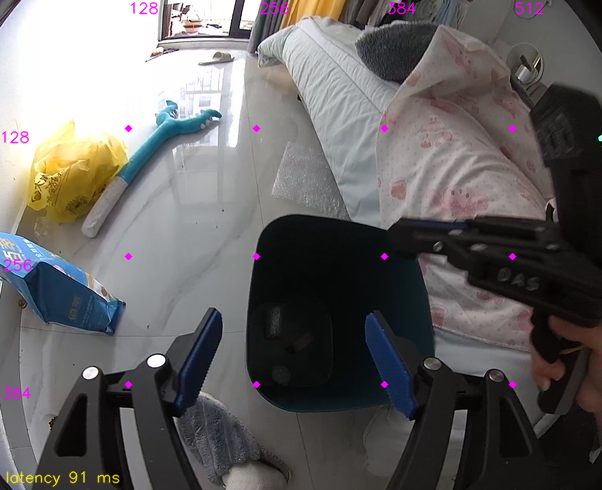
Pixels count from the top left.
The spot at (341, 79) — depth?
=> The distance from the camera to the spot at (341, 79) is 18.6 in.
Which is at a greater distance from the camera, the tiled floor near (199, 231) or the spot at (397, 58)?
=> Between the tiled floor near (199, 231) and the spot at (397, 58), the object deeper in the scene is the tiled floor near (199, 231).
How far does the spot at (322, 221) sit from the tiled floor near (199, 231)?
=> Straight-line distance, the tiled floor near (199, 231) to the spot at (322, 221): 14.9 in.
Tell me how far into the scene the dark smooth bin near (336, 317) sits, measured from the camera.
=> The photo places the dark smooth bin near (336, 317) at a depth of 20.0 in.
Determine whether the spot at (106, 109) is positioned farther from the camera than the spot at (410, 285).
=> Yes
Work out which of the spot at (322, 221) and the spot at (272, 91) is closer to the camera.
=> Of the spot at (322, 221) and the spot at (272, 91), the lower depth value goes to the spot at (322, 221).
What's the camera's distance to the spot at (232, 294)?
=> The distance between the lens and the spot at (232, 294) is 20.1 in.
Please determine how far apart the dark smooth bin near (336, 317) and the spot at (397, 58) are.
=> As the crow flies, the dark smooth bin near (336, 317) to the spot at (397, 58) is 20.0 in.
